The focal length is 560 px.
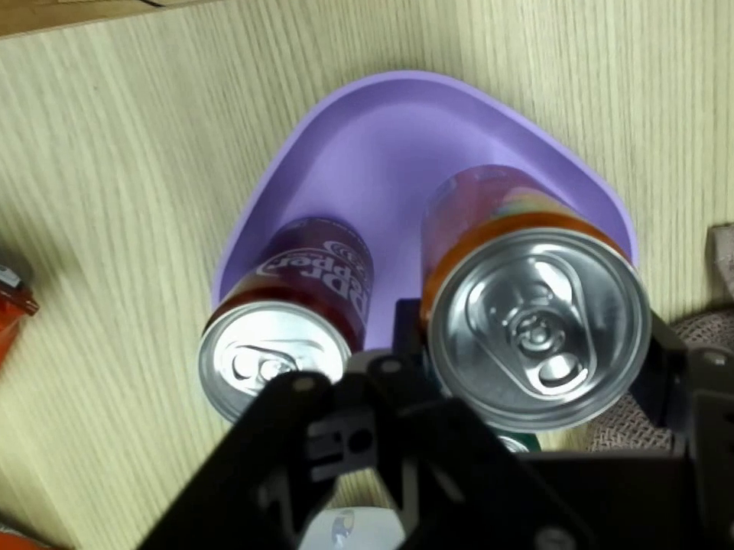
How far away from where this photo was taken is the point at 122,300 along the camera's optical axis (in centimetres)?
30.7

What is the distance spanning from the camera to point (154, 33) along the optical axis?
25.8 centimetres

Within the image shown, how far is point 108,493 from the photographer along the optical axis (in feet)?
1.157

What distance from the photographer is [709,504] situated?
0.070 m

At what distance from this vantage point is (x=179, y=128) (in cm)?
27.3

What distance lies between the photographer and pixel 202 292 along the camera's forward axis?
304mm

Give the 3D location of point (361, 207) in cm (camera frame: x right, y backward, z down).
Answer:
(-0.3, -28.1, -3.4)

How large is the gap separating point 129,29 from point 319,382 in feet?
0.705

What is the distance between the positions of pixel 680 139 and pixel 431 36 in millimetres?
134

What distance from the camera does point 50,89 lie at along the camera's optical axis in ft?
0.882

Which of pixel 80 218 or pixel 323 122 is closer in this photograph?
pixel 323 122

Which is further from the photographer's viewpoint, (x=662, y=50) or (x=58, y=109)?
(x=58, y=109)

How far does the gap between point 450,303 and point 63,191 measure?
0.228m

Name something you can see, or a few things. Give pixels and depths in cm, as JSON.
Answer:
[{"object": "purple tray", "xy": [410, 137], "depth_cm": 26.8}, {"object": "orange soda can", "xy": [532, 306], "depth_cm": 13.8}]

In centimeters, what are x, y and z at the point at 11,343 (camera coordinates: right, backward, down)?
(-18.9, -31.7, 3.6)

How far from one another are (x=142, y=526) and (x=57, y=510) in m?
0.050

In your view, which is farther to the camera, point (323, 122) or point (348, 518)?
point (348, 518)

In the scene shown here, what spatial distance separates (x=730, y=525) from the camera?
0.066m
